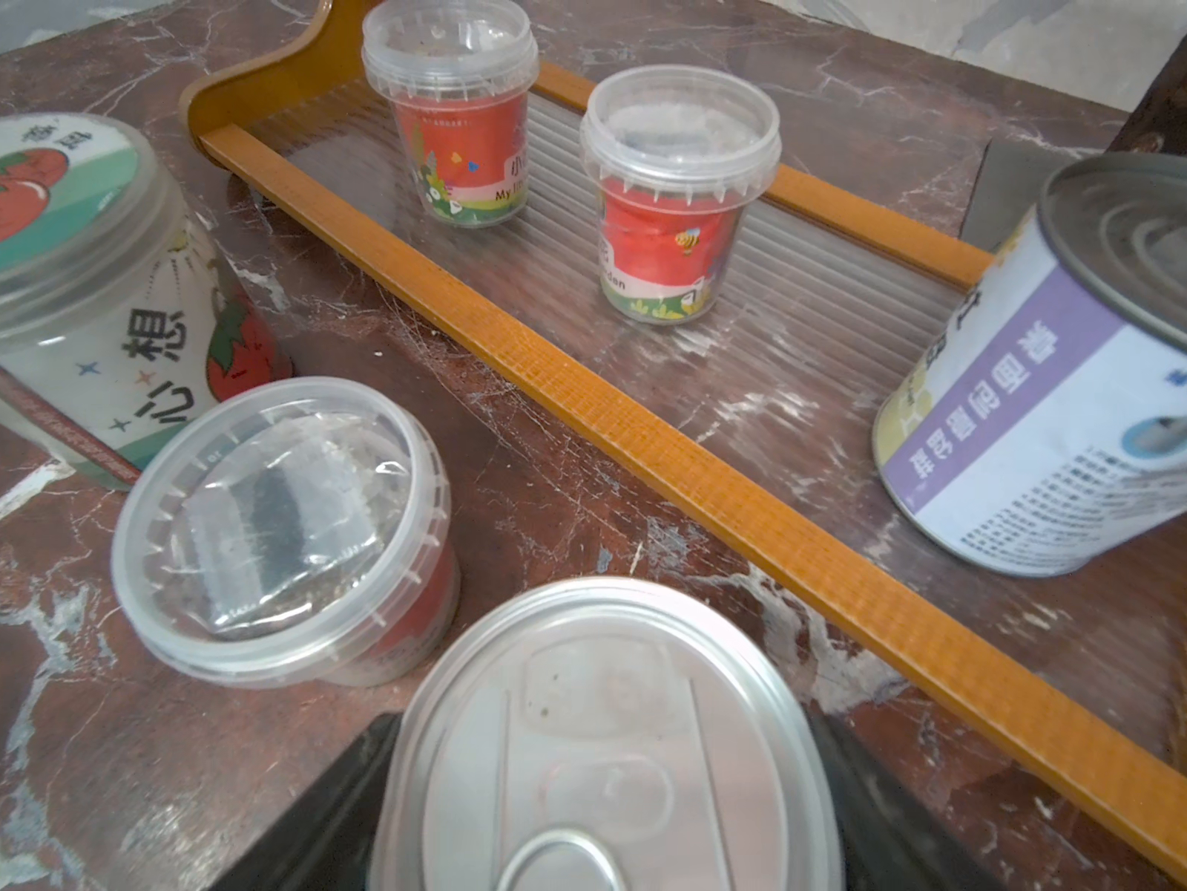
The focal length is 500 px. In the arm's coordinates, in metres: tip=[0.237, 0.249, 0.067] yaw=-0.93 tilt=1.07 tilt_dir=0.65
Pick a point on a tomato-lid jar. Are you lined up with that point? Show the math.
Tomato-lid jar: at (81, 317)
Where the gripper would land if it went straight down: (605, 735)
Error right in the image ≈ -0.143 m
Error up in the image ≈ 0.091 m
Image right, in the arm's axes = (cos(yaw), sin(yaw)) = (cos(-0.93), sin(-0.93)) = (0.598, -0.802)
Image up, in the arm's axes = (-sin(yaw), cos(yaw)) = (0.802, 0.598)
Move = error right · image right + error up · image up = -0.143 · (0.598, -0.802) + 0.091 · (0.802, 0.598) = (-0.013, 0.169) m
New position = tip + move = (0.237, 0.249) + (-0.013, 0.169) = (0.224, 0.418) m
Distance to move = √((-0.013)² + 0.169²) = 0.169 m
Lined up (within 0.02 m)? 0.169 ≥ 0.02, so no
